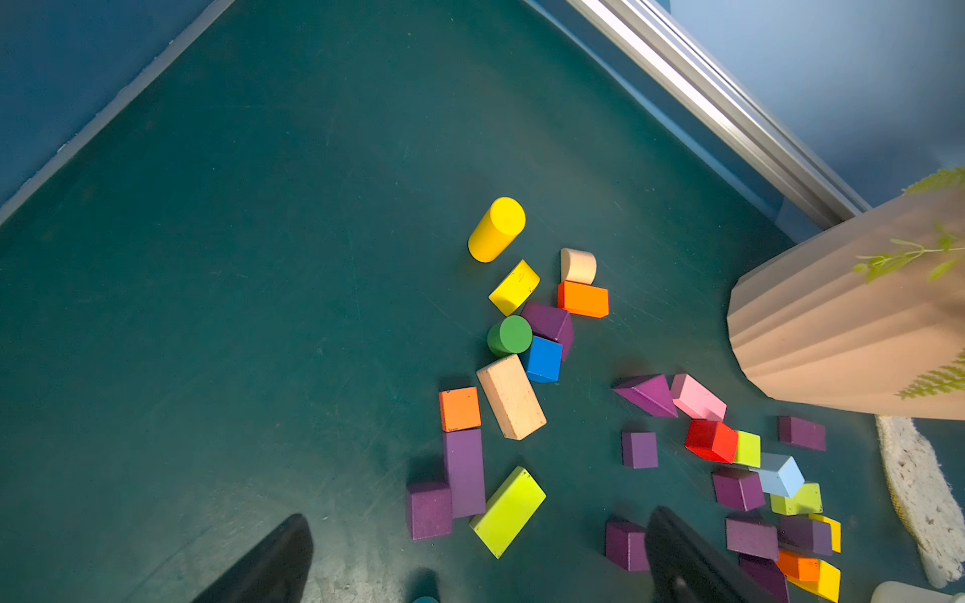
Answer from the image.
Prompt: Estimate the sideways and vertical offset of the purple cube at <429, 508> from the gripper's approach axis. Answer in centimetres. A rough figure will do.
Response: Move the gripper 3 cm left and 12 cm down.

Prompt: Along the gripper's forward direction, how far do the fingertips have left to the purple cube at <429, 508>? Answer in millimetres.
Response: 96 mm forward.

